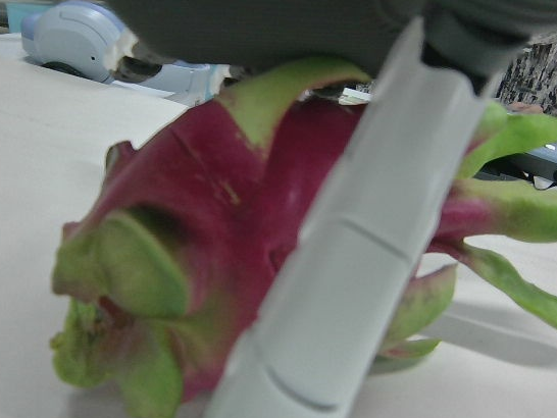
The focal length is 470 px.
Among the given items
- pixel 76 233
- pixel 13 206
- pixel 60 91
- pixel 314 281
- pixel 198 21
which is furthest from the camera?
pixel 60 91

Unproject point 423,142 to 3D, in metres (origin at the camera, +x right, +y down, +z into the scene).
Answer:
(0.021, -0.010, 0.068)

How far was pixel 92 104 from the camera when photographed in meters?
0.392

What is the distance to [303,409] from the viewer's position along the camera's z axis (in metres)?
0.066

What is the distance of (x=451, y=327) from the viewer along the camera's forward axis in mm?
225

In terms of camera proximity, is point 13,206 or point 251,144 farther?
point 13,206

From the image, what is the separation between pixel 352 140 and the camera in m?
0.075

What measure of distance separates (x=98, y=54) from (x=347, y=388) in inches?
17.83

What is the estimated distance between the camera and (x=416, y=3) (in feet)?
0.252

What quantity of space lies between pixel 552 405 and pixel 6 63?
1.622ft

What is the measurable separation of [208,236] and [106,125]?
0.284 m

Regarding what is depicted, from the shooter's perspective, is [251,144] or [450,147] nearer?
[450,147]

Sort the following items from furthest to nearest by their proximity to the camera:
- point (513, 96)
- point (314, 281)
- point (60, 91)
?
point (513, 96) → point (60, 91) → point (314, 281)

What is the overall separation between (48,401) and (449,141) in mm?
145

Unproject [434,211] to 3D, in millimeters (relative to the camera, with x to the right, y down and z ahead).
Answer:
(23, 0, 70)

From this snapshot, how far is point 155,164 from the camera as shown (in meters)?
0.105

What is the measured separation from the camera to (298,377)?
6.5cm

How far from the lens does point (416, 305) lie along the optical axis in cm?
14.1

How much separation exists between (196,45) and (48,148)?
246 mm

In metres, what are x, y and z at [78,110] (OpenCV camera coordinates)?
(-0.160, -0.079, 0.374)

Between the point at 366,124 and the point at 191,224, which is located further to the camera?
the point at 191,224

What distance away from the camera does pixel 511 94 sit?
3.861ft

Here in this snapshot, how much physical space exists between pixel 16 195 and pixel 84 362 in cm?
15.0
